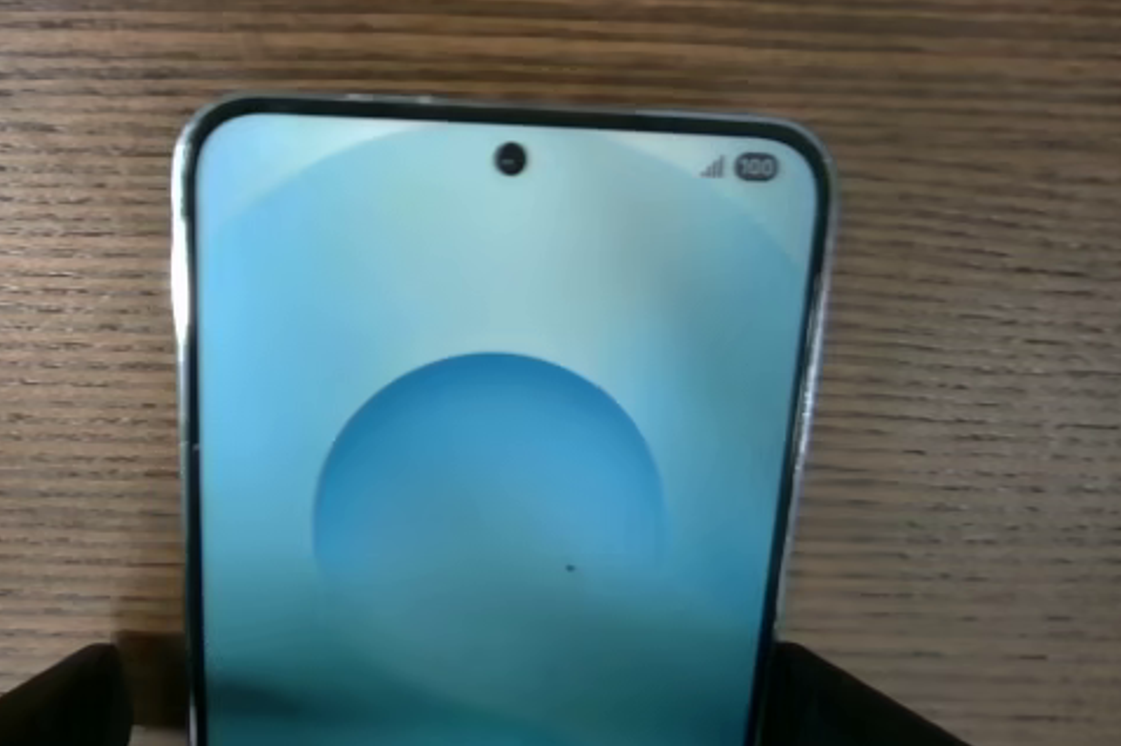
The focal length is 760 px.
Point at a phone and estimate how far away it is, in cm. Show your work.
Position in the image: (498, 287)
Opposite edges: (184, 465), (800, 465)
Apparent size = 800 - 184 = 616 px
True size ≈ 7.0 cm
Distance = focal length * true size / apparent size = 760 * 7.0 / 616 = 8.6 cm
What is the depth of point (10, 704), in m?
0.07
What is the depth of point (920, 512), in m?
0.10
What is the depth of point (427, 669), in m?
0.09
